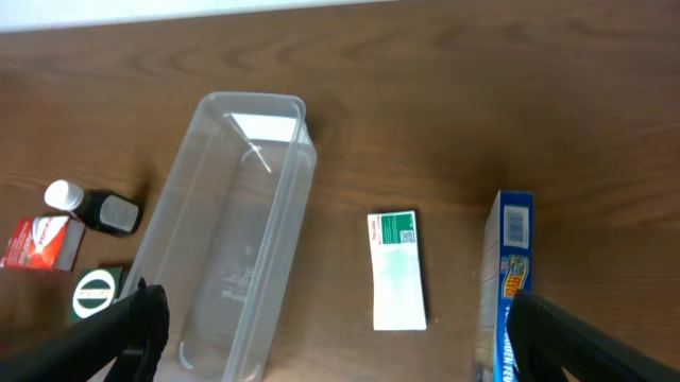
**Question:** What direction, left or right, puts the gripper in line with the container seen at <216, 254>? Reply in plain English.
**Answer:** To line up with the container seen at <216, 254>, the gripper must shift left.

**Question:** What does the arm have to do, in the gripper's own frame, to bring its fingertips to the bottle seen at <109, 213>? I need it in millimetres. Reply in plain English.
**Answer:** The TCP reaches the bottle seen at <109, 213> after a tool-frame translation of 282 millimetres to the left, 131 millimetres down and 298 millimetres forward.

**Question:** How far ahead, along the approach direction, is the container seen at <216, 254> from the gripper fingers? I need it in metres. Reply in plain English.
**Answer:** Along the tool axis, the container seen at <216, 254> sits beyond the tool tip by 0.285 metres.

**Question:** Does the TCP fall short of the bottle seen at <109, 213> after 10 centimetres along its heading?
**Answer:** yes

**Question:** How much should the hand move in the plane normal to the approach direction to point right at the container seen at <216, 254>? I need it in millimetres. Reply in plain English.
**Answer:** The sideways and vertical offset from the gripper's axis to the container seen at <216, 254> is 153 millimetres to the left and 181 millimetres down.

